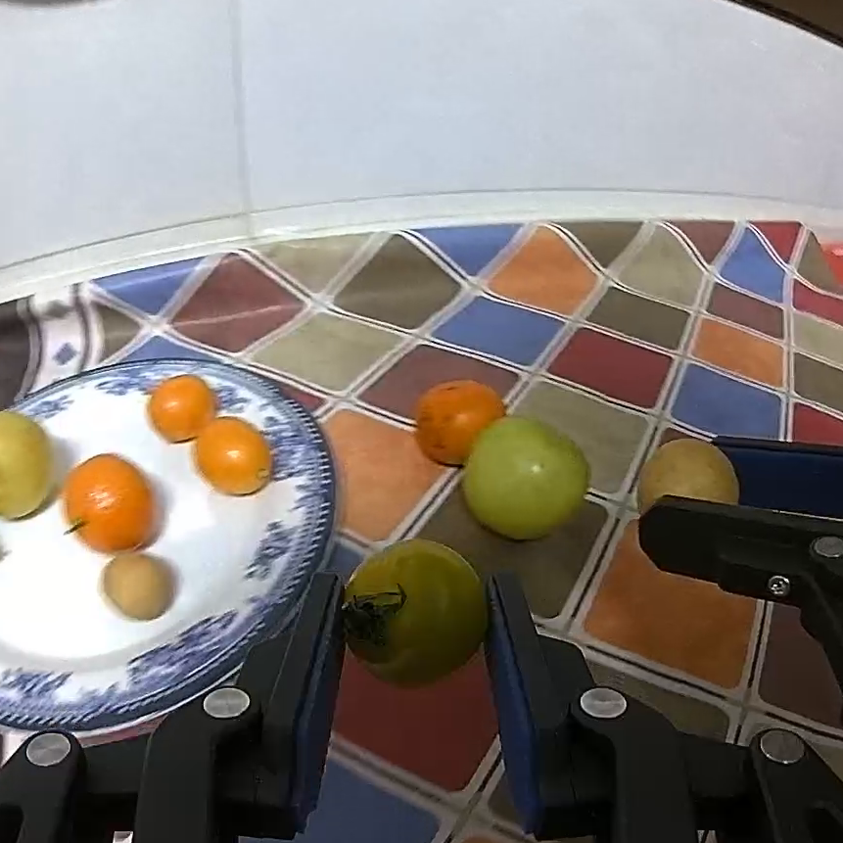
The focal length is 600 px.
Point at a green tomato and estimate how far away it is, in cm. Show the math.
Pixel: (417, 601)
Endpoints: (350, 647), (477, 577)
Size in pixels = sqrt((477 - 350)^2 + (647 - 577)^2) = 145 px
Physical size ≈ 2.9 cm
Distance = focal length * physical size / size in pixels = 600 * 2.9 / 145 = 12.0 cm
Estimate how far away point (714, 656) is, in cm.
19.8
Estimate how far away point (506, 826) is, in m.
0.155
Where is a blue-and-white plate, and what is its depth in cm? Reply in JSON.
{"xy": [30, 650], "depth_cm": 18.6}
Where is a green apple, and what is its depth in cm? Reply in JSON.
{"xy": [4, 455], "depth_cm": 21.6}
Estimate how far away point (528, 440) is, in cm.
22.6
